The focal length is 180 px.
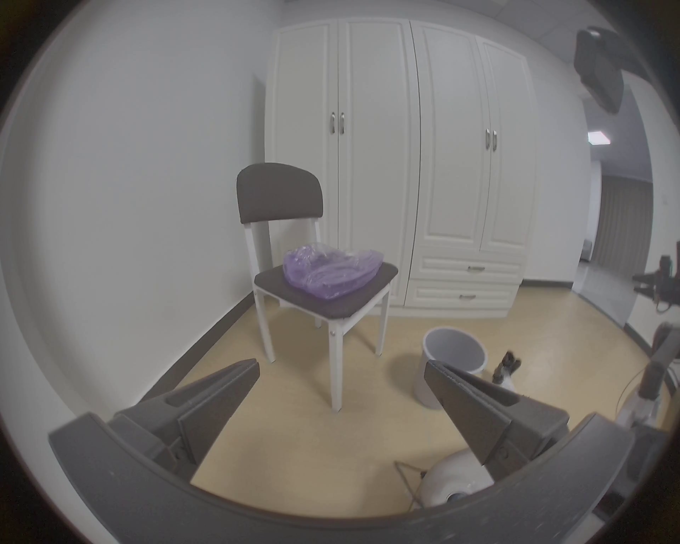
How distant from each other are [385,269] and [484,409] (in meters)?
0.59

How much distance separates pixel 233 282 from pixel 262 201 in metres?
0.67

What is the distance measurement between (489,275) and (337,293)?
40.59 inches

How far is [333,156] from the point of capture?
805mm

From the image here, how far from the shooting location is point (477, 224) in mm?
823

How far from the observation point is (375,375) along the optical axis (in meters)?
0.70

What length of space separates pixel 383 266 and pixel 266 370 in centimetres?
65.2

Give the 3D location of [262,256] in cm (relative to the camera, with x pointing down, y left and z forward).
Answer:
(-11.3, 54.8, 124.7)

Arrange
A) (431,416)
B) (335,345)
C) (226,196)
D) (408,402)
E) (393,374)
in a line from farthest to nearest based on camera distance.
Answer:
(226,196)
(393,374)
(408,402)
(431,416)
(335,345)

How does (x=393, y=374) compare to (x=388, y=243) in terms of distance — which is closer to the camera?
(x=393, y=374)

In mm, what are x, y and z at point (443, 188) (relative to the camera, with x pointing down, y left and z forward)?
(-421, -517, 788)

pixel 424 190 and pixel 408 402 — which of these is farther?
pixel 424 190

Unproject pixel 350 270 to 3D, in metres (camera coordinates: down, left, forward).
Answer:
(-0.007, -0.027, 0.470)

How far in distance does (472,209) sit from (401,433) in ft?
3.44

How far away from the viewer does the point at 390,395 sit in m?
0.60

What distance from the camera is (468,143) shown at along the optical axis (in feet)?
2.23

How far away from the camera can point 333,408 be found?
54.9 cm

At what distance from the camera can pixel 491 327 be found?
3.031 ft

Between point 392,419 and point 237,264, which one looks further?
point 237,264

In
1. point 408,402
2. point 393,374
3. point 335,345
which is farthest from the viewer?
point 393,374

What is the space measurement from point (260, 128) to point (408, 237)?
129.5 cm

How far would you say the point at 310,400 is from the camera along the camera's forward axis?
591 mm

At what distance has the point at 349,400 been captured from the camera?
59.6cm
